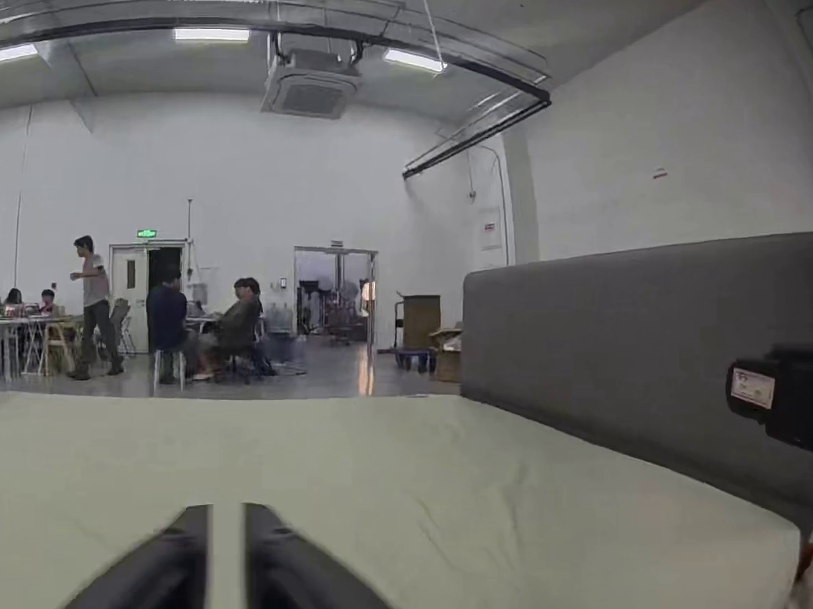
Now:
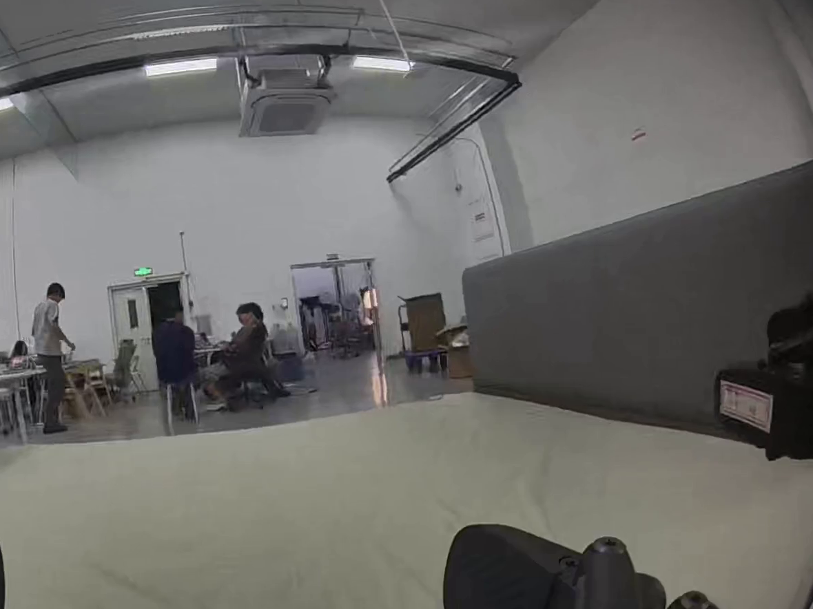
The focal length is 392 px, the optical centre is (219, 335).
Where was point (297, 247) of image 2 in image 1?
[303, 229]
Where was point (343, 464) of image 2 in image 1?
[321, 446]
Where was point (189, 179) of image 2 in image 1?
[204, 147]
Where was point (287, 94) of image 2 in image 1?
[315, 76]
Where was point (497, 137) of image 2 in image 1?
[519, 151]
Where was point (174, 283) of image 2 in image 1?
[176, 249]
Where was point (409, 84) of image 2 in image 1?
[438, 84]
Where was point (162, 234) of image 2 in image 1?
[170, 198]
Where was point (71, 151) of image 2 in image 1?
[89, 104]
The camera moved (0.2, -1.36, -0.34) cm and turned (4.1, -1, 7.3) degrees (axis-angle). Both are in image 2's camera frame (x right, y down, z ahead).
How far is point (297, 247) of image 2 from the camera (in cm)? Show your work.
In image 1: (303, 229)
Lens distortion: small
Corrected for the turn = (303, 229) rotated by (-4.1, 1, -7.3) degrees = (296, 248)
Parallax in x = 296 - 297 = -1 px, too small to triangulate
Estimated depth ~ 723.5 cm
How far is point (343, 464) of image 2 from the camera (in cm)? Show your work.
In image 1: (321, 446)
Lens distortion: too large to triangulate
Estimated depth ~ 90.0 cm
